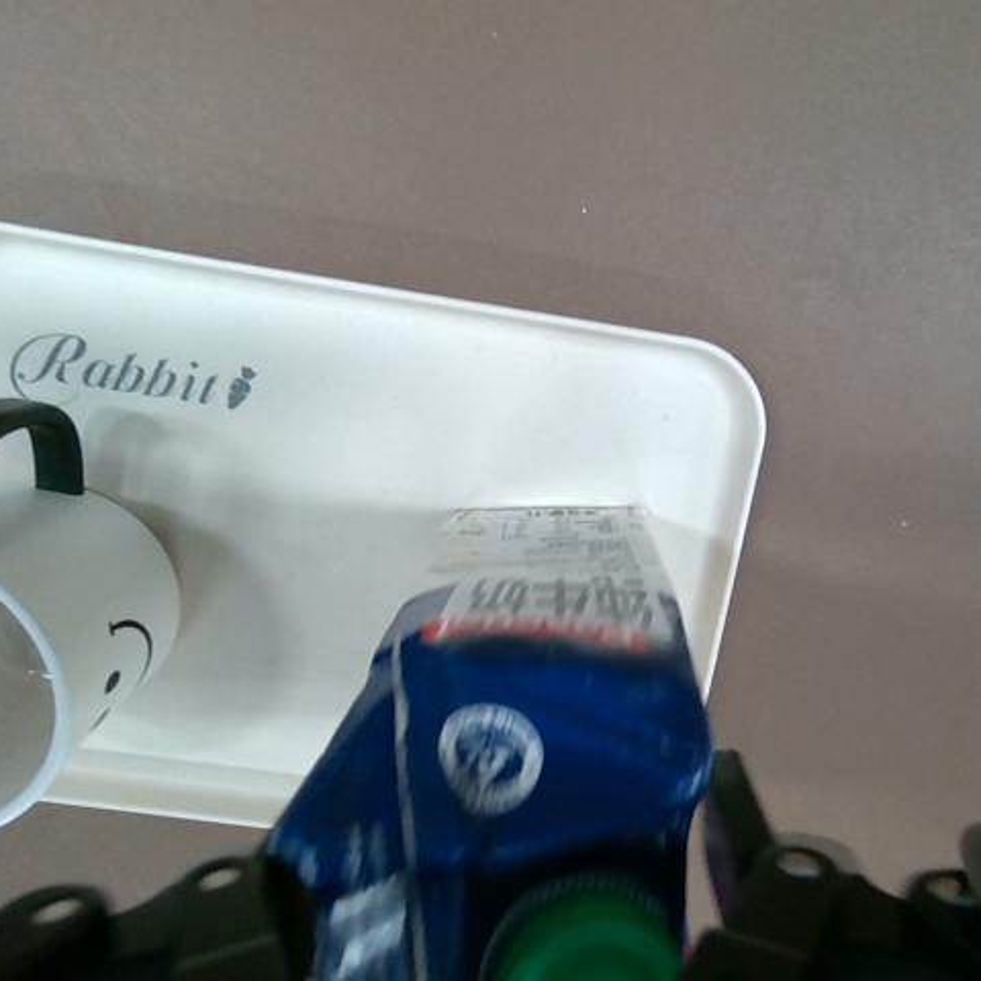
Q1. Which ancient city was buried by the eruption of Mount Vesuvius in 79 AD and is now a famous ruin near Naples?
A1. Pompeii

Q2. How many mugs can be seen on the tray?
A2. There is one mug on the tray.

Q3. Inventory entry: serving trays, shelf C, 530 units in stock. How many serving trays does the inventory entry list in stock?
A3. The entry lists 530 units in stock.

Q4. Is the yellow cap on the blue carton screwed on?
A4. The cap is green, not yellow.

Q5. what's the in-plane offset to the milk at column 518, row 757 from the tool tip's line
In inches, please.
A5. 0.0 inches left; 0.8 inches up.

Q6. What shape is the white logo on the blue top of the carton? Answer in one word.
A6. Round

